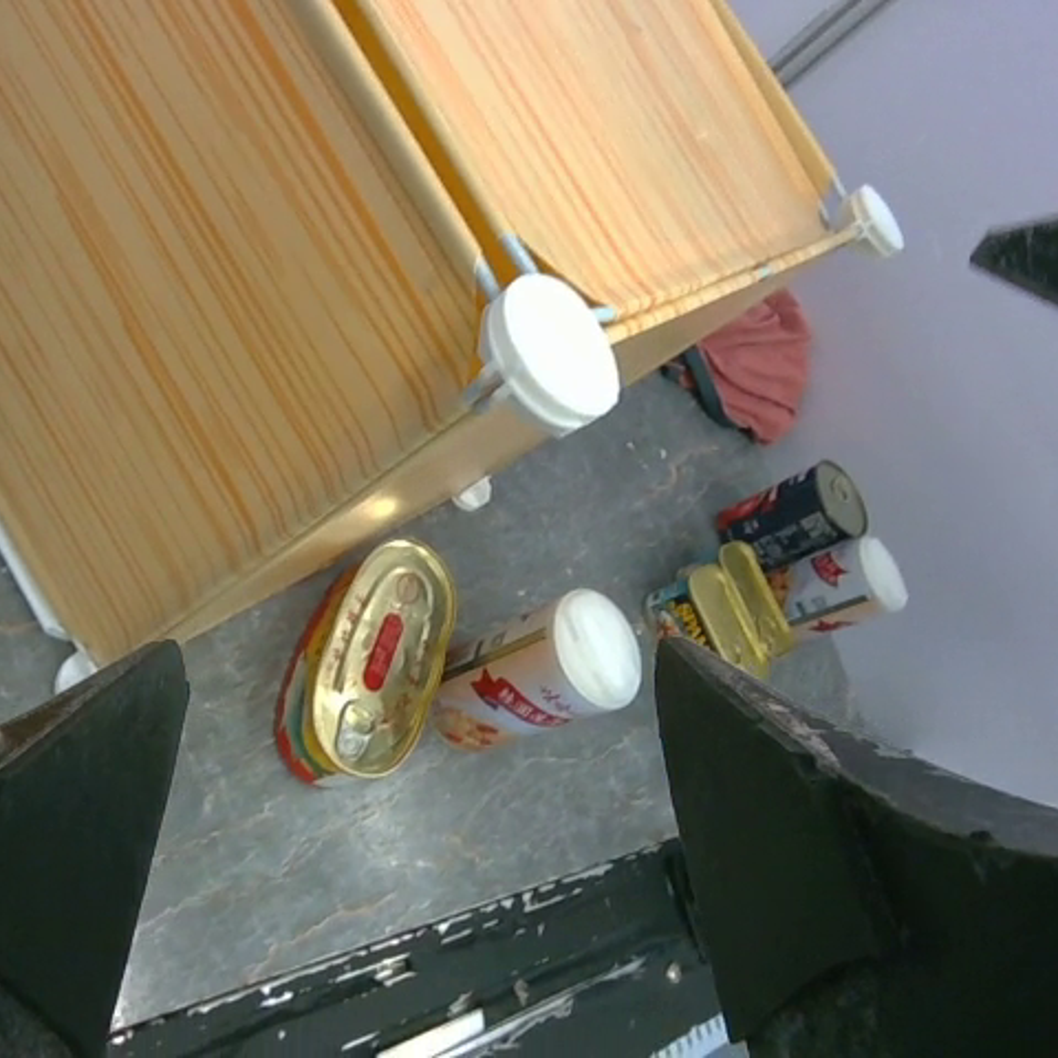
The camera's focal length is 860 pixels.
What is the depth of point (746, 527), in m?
0.783
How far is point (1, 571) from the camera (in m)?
0.406
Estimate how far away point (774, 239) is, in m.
0.341
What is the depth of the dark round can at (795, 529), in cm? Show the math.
Physical size ≈ 7.0 cm
Edges: (773, 485), (809, 556)
Size in pixels = √((809 - 773)² + (556 - 485)²) = 80 px
Depth = focal length × physical size / size in pixels = 860 × 7.0 / 80 = 75.2 cm
